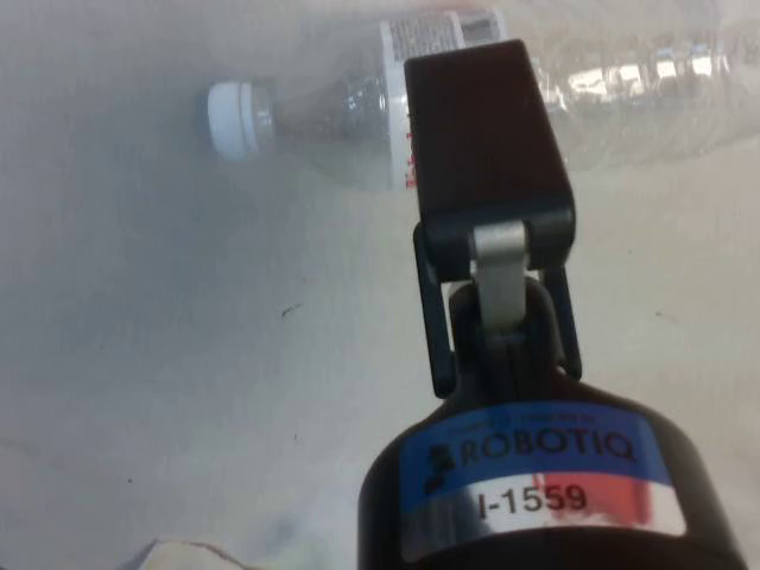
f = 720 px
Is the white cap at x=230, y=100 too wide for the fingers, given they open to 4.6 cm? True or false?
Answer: false
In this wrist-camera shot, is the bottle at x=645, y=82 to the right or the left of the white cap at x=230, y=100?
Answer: right
